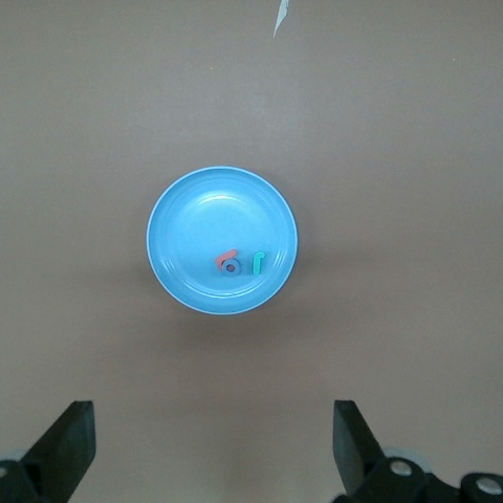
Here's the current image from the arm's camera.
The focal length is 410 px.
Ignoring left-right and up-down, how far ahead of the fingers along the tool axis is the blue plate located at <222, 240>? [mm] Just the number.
390
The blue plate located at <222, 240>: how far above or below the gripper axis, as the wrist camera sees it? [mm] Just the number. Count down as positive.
-49
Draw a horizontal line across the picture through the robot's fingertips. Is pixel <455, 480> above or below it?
below
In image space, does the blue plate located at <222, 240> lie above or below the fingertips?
above
